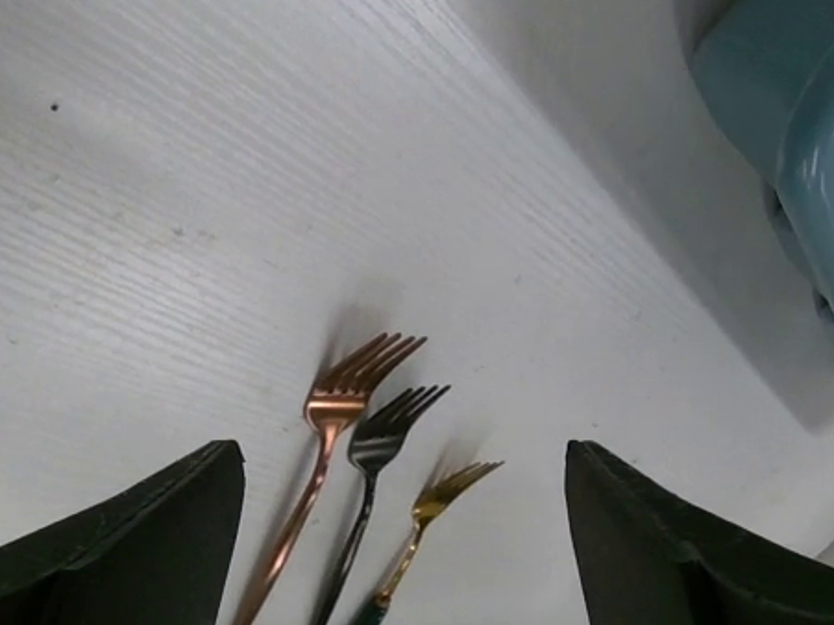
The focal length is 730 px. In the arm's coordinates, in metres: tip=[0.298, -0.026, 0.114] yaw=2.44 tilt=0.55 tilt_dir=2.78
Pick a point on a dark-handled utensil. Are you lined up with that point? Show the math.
Dark-handled utensil: at (378, 439)
Where the gripper would land: (236, 236)
Error right in the image ≈ 0.041 m
Error up in the image ≈ -0.109 m
Image right, in the arm's axes = (cos(yaw), sin(yaw)) = (cos(2.44), sin(2.44)) = (-0.764, 0.645)
Image up, in the arm's axes = (-sin(yaw), cos(yaw)) = (-0.645, -0.764)
Move = error right × image right + error up × image up = 0.041 × (-0.764, 0.645) + (-0.109) × (-0.645, -0.764) = (0.039, 0.110) m
Target = tip + move = (0.298, -0.026) + (0.039, 0.110) = (0.337, 0.084) m
Distance to move = √(0.039² + 0.110²) = 0.117 m
Lined up (within 0.02 m)? 0.117 ≥ 0.02, so no
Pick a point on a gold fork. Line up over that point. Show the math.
Gold fork: at (435, 496)
Where the gripper would land: (236, 236)
Error right in the image ≈ 0.072 m
Error up in the image ≈ -0.169 m
Image right, in the arm's axes = (cos(yaw), sin(yaw)) = (cos(2.44), sin(2.44)) = (-0.764, 0.645)
Image up, in the arm's axes = (-sin(yaw), cos(yaw)) = (-0.645, -0.764)
Move = error right × image right + error up × image up = 0.072 × (-0.764, 0.645) + (-0.169) × (-0.645, -0.764) = (0.054, 0.176) m
Target = tip + move = (0.298, -0.026) + (0.054, 0.176) = (0.352, 0.150) m
Distance to move = √(0.054² + 0.176²) = 0.184 m
Lined up already (within 0.02 m)? 0.184 ≥ 0.02, so no
